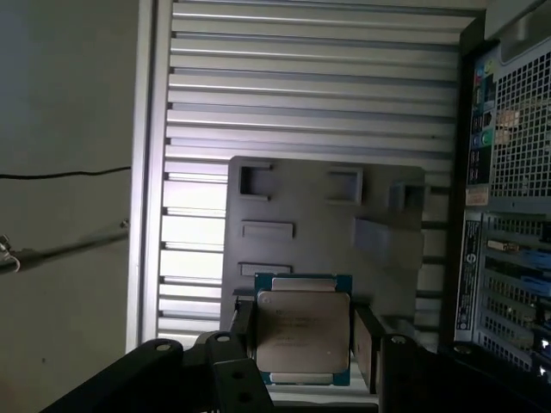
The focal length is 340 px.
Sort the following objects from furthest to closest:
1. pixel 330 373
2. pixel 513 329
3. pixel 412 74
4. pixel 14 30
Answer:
pixel 14 30 → pixel 412 74 → pixel 513 329 → pixel 330 373

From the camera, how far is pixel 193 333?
0.392m

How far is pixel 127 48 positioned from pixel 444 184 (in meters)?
1.219

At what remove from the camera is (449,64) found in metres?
0.375

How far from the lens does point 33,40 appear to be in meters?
1.204

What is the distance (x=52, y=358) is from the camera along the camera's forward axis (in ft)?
4.067

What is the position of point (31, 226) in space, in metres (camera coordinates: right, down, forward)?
(-0.890, 0.058, 1.223)

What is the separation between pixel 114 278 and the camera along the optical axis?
1.217 meters

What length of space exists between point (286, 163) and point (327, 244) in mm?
101

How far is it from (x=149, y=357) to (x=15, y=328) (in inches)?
59.67

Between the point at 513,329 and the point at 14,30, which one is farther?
the point at 14,30

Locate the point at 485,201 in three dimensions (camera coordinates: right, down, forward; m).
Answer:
(0.202, -0.009, 0.326)

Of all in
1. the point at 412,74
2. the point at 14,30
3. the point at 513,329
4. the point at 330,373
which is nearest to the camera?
the point at 330,373

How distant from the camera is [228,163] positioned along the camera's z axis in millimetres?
379

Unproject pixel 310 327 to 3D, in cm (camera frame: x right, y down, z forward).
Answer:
(1.6, 5.4, 15.6)

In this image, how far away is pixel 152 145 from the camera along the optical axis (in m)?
0.387

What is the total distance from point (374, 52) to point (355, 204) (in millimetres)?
177

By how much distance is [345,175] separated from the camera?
0.356 meters

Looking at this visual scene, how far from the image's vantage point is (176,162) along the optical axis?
0.385 meters

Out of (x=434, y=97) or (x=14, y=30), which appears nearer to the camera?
(x=434, y=97)

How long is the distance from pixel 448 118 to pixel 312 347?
328 mm

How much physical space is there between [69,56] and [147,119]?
110.8 centimetres

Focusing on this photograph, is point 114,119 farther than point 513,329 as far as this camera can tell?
Yes
